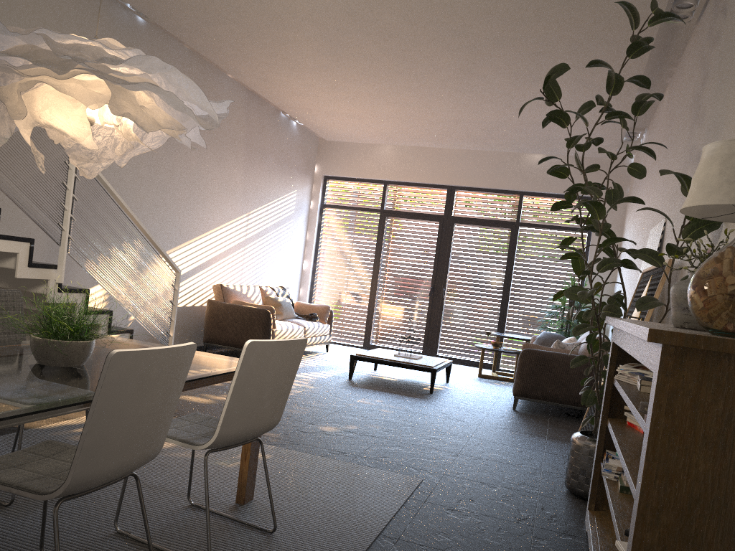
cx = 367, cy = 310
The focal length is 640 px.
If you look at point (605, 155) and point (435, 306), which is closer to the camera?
point (605, 155)

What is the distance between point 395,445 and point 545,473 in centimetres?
108

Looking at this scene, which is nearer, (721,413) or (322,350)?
(721,413)

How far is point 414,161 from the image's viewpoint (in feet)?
34.7

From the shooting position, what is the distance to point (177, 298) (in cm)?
602

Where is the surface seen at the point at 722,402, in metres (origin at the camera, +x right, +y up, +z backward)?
(0.99, -0.26, -1.77)

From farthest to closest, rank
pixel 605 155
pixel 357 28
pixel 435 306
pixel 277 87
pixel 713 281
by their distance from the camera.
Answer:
pixel 435 306 > pixel 605 155 > pixel 277 87 > pixel 357 28 > pixel 713 281

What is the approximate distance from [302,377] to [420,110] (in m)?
3.69

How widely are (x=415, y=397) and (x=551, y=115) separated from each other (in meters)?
3.35

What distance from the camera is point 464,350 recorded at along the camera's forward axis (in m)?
10.5

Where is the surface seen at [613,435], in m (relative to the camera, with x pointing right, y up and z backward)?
(1.20, -0.61, -3.09)

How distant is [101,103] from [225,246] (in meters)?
6.35

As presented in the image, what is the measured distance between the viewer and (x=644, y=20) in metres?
4.83

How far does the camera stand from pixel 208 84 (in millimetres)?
7694

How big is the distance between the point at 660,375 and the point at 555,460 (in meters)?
3.32

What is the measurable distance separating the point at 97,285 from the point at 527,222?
6635 millimetres

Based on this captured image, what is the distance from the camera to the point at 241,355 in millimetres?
2429

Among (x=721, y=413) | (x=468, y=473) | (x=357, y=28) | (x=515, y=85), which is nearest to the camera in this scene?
(x=721, y=413)

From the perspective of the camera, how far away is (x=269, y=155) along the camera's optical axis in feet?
31.0

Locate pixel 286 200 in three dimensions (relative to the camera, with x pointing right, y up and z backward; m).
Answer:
(-1.30, 1.76, -10.20)

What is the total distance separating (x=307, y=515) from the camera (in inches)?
124

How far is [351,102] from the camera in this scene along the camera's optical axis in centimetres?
816

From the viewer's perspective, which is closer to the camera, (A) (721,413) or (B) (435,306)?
(A) (721,413)
